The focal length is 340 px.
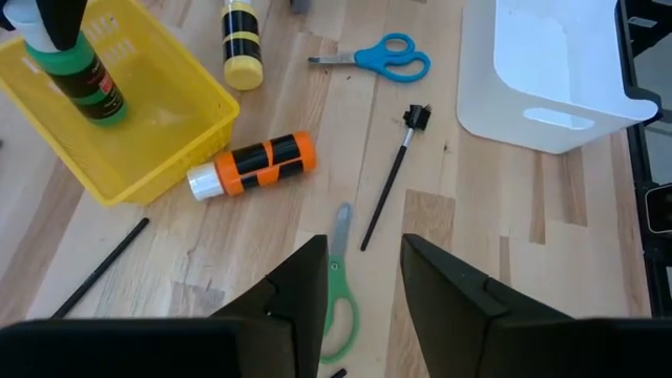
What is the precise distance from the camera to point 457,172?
0.318 metres

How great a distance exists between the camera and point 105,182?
0.259m

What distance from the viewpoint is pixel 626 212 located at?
32.6 cm

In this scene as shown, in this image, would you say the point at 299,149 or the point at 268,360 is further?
the point at 299,149

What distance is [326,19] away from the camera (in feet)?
1.174

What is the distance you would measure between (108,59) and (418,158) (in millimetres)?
291

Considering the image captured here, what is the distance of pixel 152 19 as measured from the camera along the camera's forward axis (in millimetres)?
262

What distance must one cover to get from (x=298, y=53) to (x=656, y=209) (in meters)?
0.367

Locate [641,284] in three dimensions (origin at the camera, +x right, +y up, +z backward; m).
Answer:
(0.273, -0.083, -0.303)

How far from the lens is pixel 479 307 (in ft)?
0.203

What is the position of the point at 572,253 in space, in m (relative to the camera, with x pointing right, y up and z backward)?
(0.213, -0.056, -0.305)

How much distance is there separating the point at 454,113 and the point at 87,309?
0.353 meters

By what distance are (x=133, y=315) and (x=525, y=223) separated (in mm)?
333

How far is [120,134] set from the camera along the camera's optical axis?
28.8 cm

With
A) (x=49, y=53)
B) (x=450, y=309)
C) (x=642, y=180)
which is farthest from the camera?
(x=642, y=180)

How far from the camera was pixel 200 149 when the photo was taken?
0.815ft

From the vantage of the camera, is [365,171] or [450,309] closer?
[450,309]
